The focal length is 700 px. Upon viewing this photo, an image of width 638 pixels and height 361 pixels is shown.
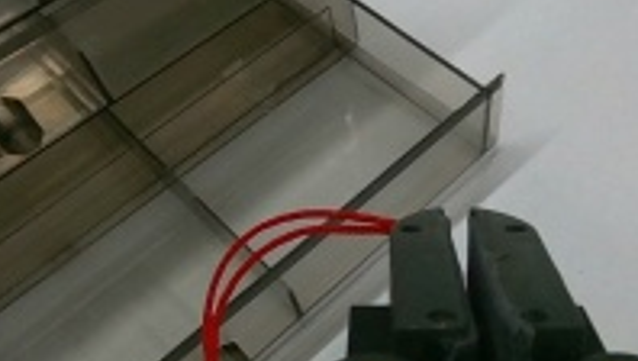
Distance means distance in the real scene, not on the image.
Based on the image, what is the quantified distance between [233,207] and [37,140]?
5.9 centimetres

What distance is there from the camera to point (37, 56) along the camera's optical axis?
0.172m

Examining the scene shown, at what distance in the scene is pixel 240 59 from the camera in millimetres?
226

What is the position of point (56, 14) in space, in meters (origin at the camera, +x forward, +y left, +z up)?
(0.170, 0.059, 0.038)

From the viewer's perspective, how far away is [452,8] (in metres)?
0.249

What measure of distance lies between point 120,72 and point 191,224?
0.049 m

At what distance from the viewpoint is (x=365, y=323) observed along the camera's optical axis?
88mm

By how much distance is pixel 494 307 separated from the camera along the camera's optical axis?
80 millimetres

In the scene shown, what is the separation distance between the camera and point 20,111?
0.173 meters

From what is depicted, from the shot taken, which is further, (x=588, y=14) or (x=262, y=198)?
(x=588, y=14)

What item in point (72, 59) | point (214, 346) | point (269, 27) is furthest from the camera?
point (269, 27)

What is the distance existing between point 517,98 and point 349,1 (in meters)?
0.060

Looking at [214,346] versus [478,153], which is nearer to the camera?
[214,346]

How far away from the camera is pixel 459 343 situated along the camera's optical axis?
0.074 meters

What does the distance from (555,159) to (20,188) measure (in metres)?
0.158

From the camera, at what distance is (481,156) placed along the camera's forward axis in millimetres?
208

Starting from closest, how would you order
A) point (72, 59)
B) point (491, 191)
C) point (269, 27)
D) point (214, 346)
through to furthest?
point (214, 346) → point (72, 59) → point (491, 191) → point (269, 27)

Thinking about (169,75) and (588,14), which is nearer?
(169,75)

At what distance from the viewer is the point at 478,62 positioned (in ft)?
0.758

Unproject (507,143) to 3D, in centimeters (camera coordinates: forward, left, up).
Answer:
(21.0, -5.8, 1.1)

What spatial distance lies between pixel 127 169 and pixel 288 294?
2.96 inches

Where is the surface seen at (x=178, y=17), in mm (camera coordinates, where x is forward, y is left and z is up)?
(191, 36, 42)

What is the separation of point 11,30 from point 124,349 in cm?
8.4
